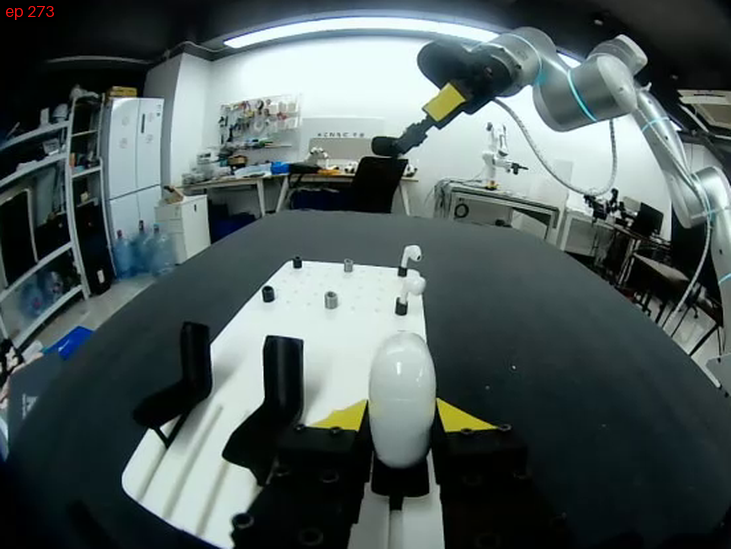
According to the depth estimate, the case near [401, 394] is 0.079 meters from the camera.
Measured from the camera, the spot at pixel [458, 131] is 2.598 meters away.
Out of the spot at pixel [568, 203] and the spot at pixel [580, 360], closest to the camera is the spot at pixel [580, 360].
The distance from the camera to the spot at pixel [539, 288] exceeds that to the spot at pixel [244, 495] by 0.229 meters.
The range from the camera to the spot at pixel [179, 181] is 2.749 meters.
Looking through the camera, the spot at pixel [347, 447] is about 0.073 meters away.
